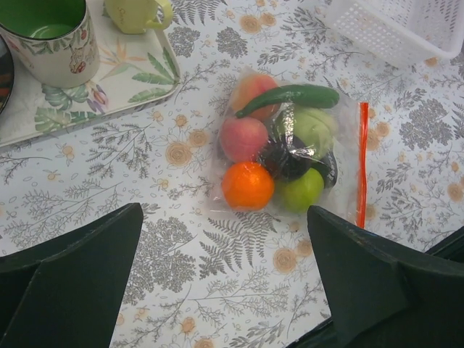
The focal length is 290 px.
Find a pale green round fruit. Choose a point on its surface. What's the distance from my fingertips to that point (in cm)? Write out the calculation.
Where the fingertips would meet: at (223, 211), depth ≈ 14.9 cm
Pale green round fruit: at (300, 193), depth ≈ 40.5 cm
Forward = object depth - fingertip depth = 40.5 - 14.9 = 25.6 cm
Right of the fingertips ≈ 10.7 cm
Down from the fingertips ≈ 0.7 cm
Distance = √(forward² + right² + down²) = √(25.6² + 10.7² + 0.7²) = 27.8 cm
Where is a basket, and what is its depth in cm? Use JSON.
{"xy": [404, 32], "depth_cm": 48.8}
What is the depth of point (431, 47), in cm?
48.9
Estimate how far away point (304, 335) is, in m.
0.437
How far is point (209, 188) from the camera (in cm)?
44.4
